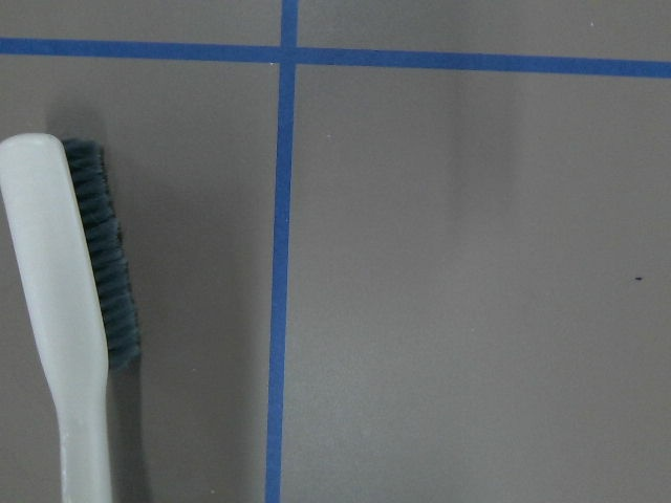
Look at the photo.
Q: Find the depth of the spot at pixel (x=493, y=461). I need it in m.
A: Approximately 0.32m
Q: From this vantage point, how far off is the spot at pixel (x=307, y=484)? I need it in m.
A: Approximately 0.33m
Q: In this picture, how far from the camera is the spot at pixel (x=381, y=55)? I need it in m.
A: Approximately 0.30m
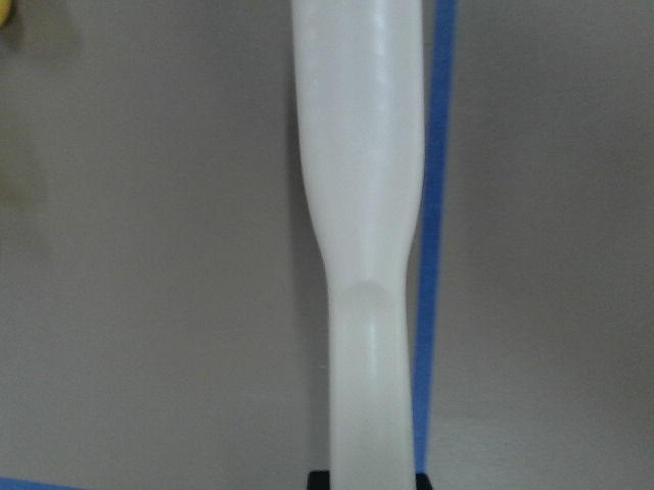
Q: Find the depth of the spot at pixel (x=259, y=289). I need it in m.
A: Approximately 0.26m
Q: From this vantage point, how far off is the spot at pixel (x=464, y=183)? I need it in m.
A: Approximately 0.24m
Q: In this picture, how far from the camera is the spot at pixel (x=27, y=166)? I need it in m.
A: Approximately 0.27m
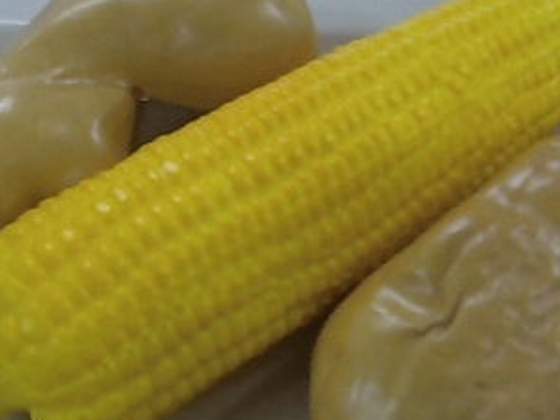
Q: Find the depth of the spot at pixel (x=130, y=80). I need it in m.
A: Approximately 0.21m
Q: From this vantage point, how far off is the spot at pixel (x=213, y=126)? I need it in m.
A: Approximately 0.18m
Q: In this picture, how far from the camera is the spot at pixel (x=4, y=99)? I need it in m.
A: Approximately 0.20m
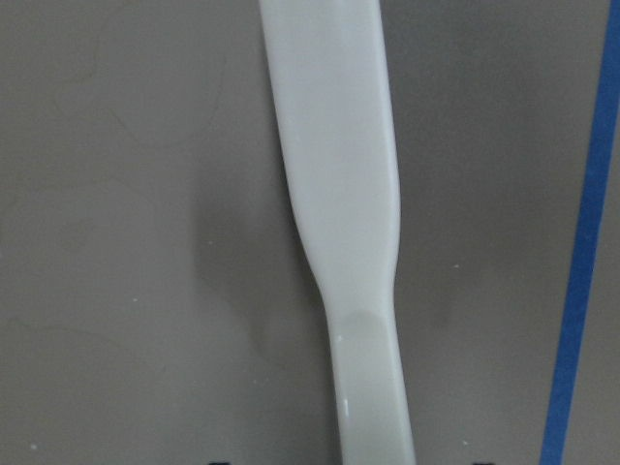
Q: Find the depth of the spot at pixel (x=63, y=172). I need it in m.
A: Approximately 0.21m
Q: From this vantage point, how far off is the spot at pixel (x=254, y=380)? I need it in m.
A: Approximately 0.22m
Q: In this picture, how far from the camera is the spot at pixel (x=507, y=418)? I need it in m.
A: Approximately 0.21m
